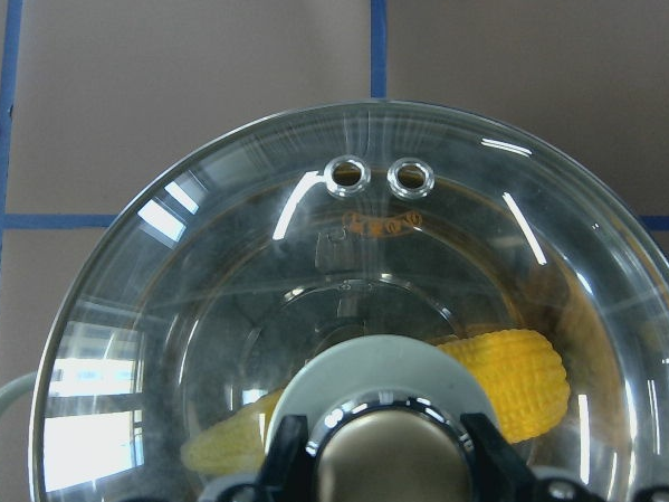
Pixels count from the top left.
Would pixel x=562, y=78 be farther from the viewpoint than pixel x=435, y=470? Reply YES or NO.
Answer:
YES
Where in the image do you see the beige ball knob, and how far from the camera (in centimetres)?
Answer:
x=386, y=457, 12.7 cm
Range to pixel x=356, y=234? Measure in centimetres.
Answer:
21.5
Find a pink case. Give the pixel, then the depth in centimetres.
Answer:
pink case not visible
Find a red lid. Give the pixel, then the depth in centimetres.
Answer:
not found
